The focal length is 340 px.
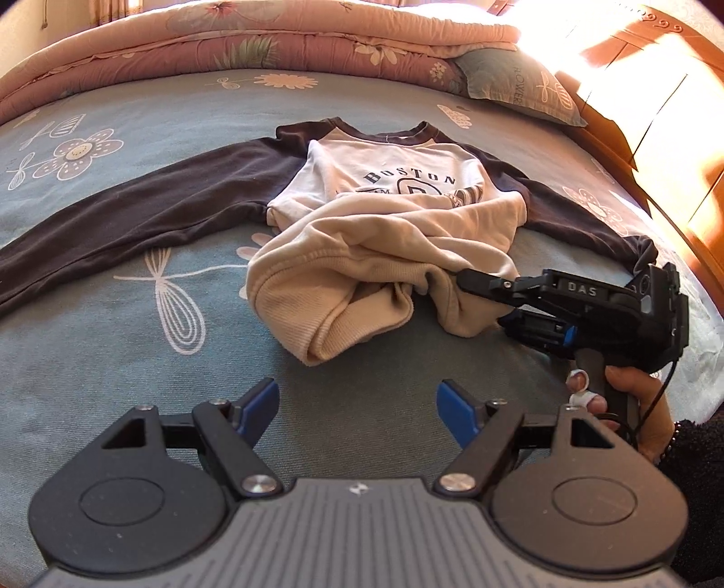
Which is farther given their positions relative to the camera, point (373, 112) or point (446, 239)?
point (373, 112)

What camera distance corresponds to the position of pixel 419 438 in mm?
210

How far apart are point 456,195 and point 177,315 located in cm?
33.7

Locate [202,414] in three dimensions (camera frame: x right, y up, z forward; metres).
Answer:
(-0.045, -0.032, 0.088)

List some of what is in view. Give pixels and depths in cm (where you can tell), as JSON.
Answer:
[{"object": "wooden headboard", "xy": [669, 135]}, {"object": "folded pink quilt", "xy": [271, 35], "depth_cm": 64.8}, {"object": "pillow", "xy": [511, 81], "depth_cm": 71.6}, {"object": "blue-grey flowered sheet", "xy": [113, 326], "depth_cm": 21.4}]

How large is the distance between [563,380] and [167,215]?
401 mm

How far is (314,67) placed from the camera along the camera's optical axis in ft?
2.375

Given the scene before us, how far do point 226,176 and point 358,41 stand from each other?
2.303ft

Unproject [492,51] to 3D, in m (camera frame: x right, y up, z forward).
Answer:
(0.399, 0.759, 0.735)

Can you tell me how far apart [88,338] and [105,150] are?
36.0 centimetres

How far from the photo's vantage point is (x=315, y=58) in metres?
0.707

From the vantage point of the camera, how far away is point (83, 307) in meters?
0.215

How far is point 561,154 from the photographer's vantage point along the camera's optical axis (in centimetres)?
69.3

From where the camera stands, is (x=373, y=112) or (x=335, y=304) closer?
(x=335, y=304)

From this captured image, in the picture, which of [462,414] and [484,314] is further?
[484,314]

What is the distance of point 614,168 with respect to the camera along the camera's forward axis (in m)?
0.714

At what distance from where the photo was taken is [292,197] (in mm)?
325

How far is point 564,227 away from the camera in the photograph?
0.398m
